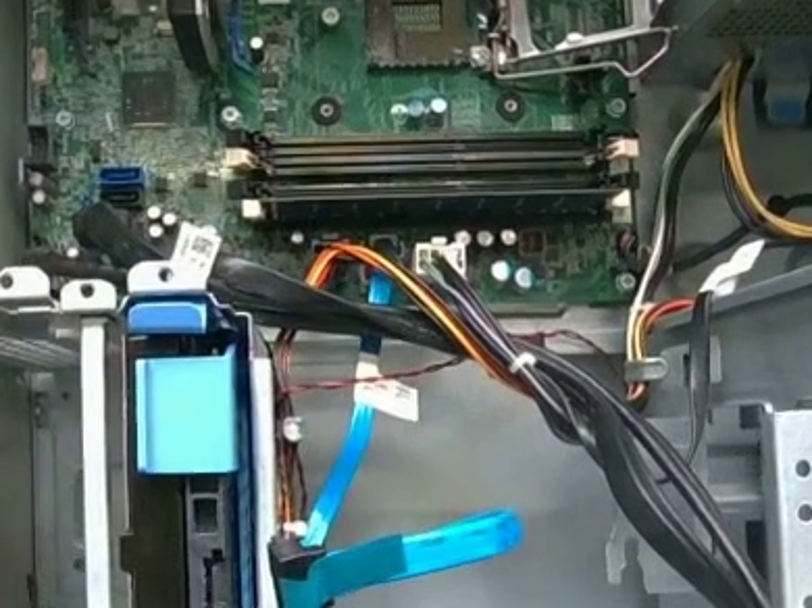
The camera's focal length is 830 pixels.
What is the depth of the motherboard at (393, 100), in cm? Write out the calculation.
Actual size ~ 24.2 cm
Opposite edges: (30, 100), (629, 100)
Size in the image = 629 - 30 = 599 px
Distance from the camera = focal length * actual size / size in the image = 830 * 24.2 / 599 = 33.5 cm
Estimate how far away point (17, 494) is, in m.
0.317
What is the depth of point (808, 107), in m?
0.347
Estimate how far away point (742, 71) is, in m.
0.322
